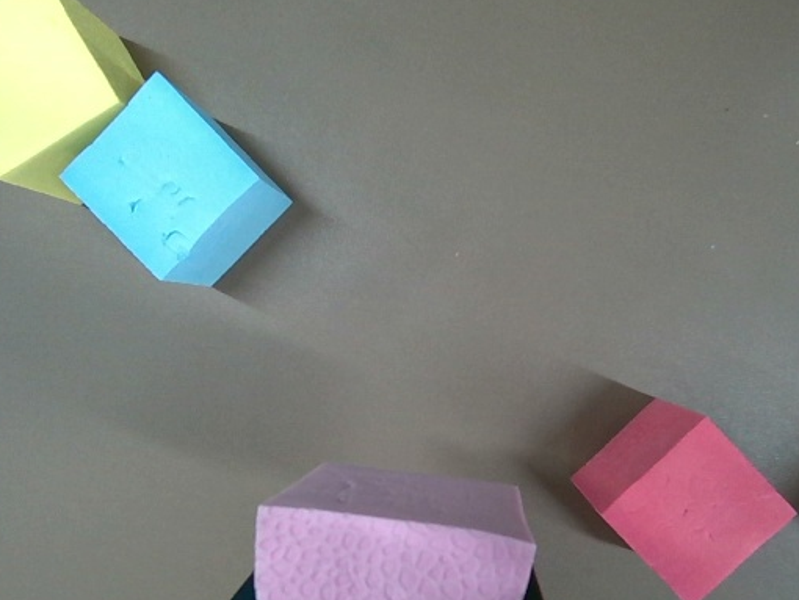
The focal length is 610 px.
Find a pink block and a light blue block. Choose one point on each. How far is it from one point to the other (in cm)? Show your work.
Pink block: at (672, 486), depth ≈ 25.7 cm
Light blue block: at (165, 176), depth ≈ 24.9 cm
Offset across the image ≈ 24.9 cm
Depth offset = 25.7 - 24.9 = 0.8 cm
Straight-line distance = sqrt(offset across the image^2 + depth offset^2) = sqrt(24.9^2 + 0.8^2) = 24.9 cm
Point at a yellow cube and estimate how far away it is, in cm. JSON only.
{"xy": [28, 69], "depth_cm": 24.5}
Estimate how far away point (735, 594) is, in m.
0.324
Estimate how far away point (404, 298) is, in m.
0.311
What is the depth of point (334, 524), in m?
0.120
